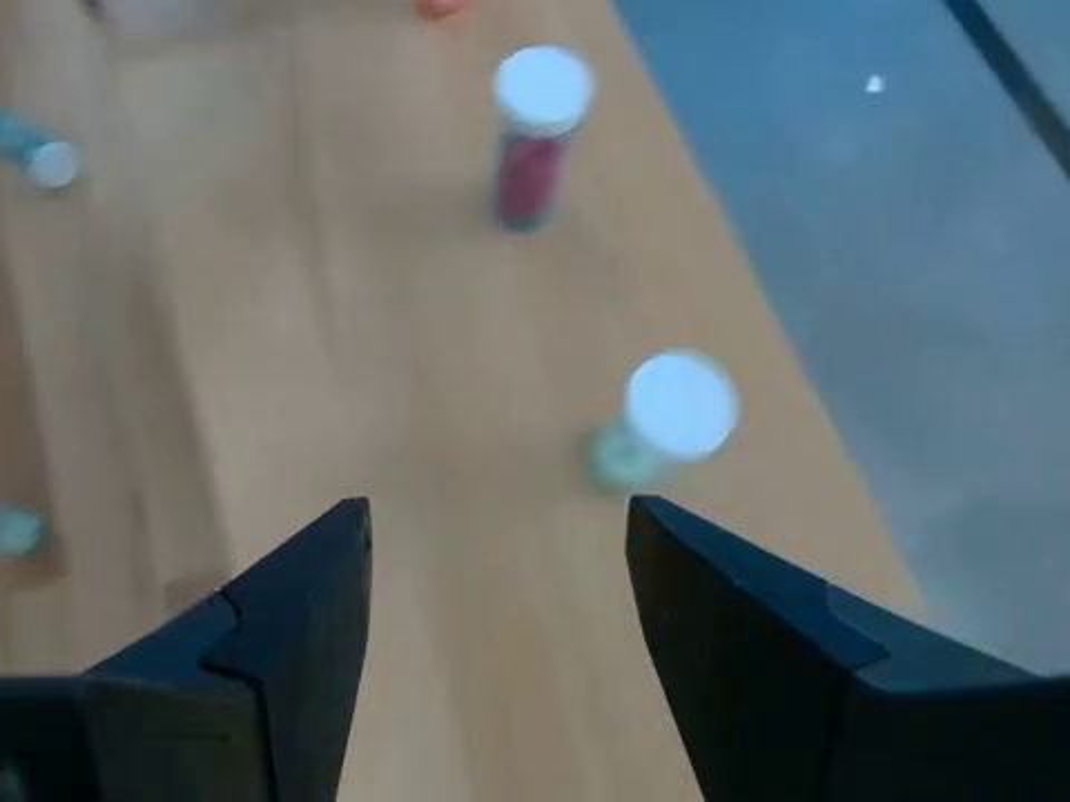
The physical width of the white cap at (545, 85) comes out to 2.7 centimeters.
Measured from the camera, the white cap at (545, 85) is 20.3 centimeters away.
